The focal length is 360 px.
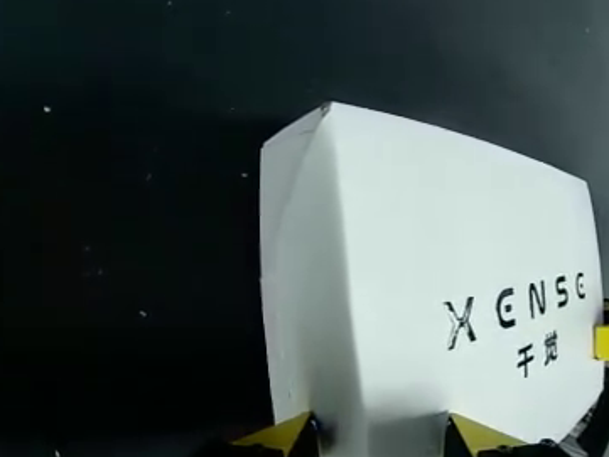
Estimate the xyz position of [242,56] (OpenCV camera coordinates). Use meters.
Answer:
(-0.025, -0.062, 0.117)

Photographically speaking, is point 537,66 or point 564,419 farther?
point 537,66

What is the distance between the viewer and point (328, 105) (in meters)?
0.095

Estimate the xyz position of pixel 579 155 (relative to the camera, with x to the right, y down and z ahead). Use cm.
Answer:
(23.8, -7.8, 24.6)

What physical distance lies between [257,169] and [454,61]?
12.1 centimetres

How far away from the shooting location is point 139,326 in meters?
0.108

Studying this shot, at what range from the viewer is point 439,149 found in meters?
0.112

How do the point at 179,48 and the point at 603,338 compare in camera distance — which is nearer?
the point at 179,48

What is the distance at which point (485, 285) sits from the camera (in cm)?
11.6

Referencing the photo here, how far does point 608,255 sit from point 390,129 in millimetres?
404

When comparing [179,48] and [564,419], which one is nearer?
[179,48]

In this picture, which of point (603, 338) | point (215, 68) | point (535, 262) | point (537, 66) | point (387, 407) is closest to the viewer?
point (387, 407)

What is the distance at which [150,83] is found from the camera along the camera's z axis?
0.104 metres

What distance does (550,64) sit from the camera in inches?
8.38

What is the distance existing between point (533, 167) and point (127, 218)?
0.168 m

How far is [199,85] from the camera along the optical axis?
0.111 m

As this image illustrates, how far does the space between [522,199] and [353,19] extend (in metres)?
0.107

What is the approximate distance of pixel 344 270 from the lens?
0.300 ft

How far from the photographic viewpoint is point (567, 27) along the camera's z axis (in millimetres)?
230

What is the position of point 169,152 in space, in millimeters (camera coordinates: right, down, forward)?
(-45, -26, 109)

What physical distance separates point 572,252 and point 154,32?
0.219 m

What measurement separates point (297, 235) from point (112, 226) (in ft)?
0.198

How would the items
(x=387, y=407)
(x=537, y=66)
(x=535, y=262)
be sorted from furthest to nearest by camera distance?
(x=537, y=66) > (x=535, y=262) > (x=387, y=407)
